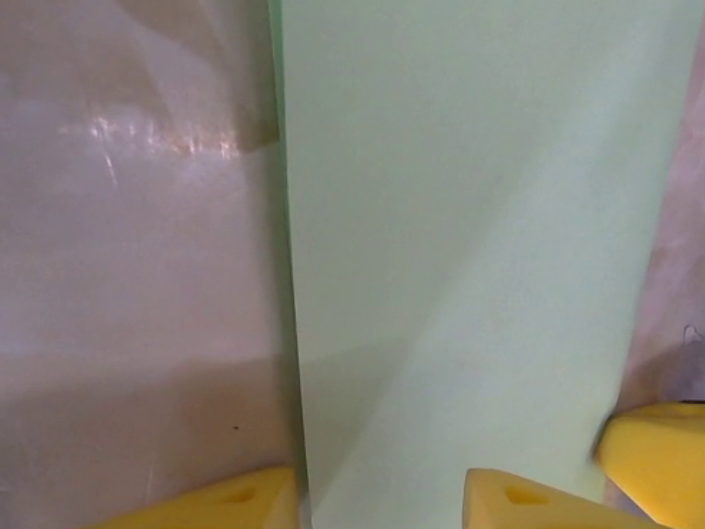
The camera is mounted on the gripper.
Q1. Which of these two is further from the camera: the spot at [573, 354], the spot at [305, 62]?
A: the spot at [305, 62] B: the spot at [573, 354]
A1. B

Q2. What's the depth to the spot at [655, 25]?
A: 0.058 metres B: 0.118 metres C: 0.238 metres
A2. B

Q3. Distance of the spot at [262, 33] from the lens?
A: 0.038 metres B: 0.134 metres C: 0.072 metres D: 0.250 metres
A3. C

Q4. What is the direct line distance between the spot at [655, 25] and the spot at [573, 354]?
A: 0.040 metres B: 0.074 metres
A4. B

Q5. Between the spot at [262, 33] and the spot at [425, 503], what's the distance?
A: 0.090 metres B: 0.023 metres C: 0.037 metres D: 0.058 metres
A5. A

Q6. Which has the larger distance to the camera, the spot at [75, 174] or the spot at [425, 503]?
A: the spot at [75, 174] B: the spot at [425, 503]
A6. B

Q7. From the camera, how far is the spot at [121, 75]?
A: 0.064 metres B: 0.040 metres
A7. A

